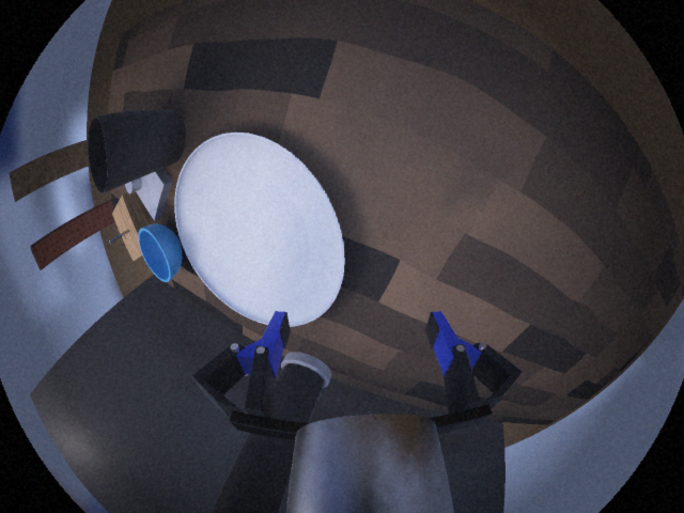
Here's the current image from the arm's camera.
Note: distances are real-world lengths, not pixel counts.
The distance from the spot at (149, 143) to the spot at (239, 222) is 15 centimetres.
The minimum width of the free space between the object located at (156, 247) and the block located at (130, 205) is 2 centimetres.
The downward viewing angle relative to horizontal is 57 degrees.
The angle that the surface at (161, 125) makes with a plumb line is 4 degrees.
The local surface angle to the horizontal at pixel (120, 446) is 90 degrees.
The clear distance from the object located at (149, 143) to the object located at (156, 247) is 8 centimetres.
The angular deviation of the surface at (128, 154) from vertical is 1 degree.
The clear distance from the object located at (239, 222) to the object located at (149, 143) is 3 centimetres.
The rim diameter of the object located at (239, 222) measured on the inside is 25 centimetres.
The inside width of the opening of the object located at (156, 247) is 9 centimetres.
